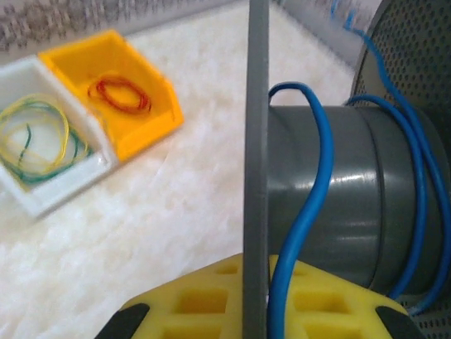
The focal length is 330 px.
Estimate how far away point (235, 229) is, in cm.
47.7
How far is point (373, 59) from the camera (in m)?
0.172
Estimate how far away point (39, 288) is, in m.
0.369
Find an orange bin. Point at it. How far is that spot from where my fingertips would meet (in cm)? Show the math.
Where the fingertips would meet: at (262, 270), depth ≈ 9.4 cm
Orange bin: at (79, 62), depth ≈ 49.5 cm
Forward = object depth − fingertip depth = 49.5 − 9.4 = 40.1 cm
Right of the fingertips ≈ -27.6 cm
Down from the fingertips ≈ -17.1 cm
Distance = √(forward² + right² + down²) = √(40.1² + (-27.6)² + (-17.1)²) = 51.6 cm
